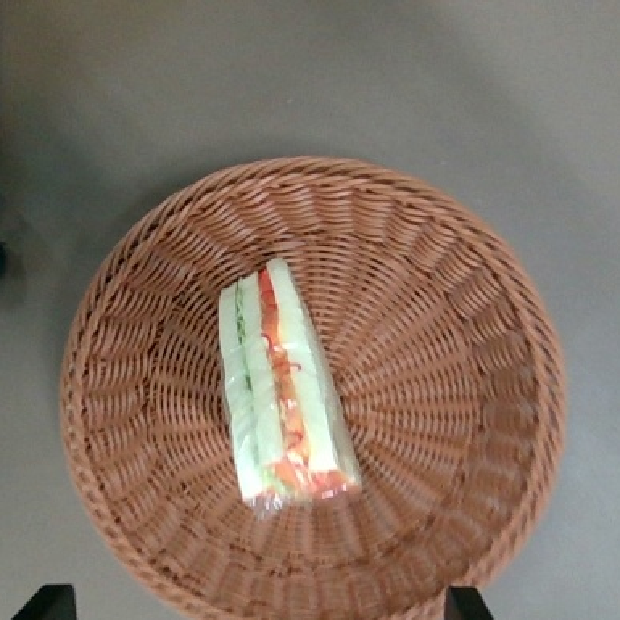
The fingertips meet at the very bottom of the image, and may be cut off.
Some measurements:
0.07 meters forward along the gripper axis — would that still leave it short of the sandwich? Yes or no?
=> yes
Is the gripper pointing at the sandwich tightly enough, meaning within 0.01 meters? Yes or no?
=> no
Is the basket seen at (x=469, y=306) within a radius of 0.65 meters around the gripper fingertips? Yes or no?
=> yes
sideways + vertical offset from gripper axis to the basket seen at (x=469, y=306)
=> 0.109 meters right, then 0.069 meters up
